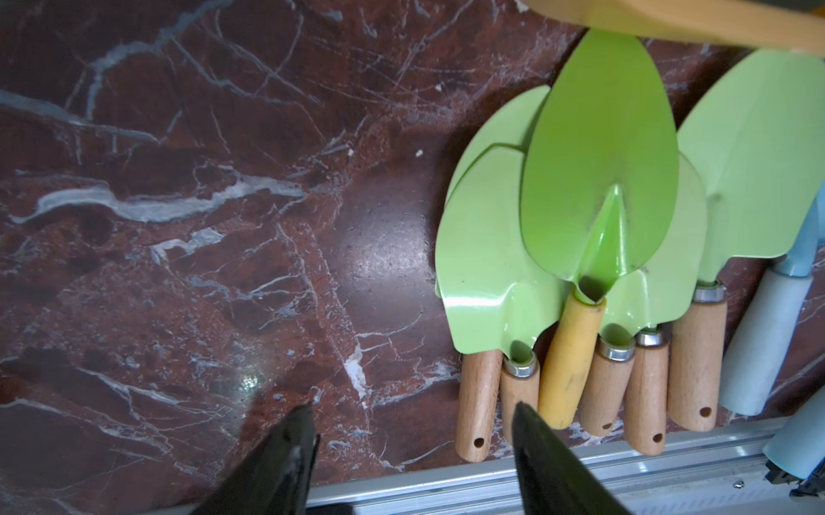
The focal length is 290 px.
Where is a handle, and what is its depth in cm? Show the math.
Pixel: (482, 363)
Edges: (459, 402), (495, 407)
Apparent size = sqrt((495 - 459)**2 + (407 - 402)**2) = 36 px
True size ~ 2.1 cm
Distance from the camera = focal length * true size / apparent size = 290 * 2.1 / 36 = 16.9 cm
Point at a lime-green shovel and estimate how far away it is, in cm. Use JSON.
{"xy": [600, 179], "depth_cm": 12.4}
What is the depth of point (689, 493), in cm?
29.6
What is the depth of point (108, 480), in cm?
21.1
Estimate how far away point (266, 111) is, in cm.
11.9
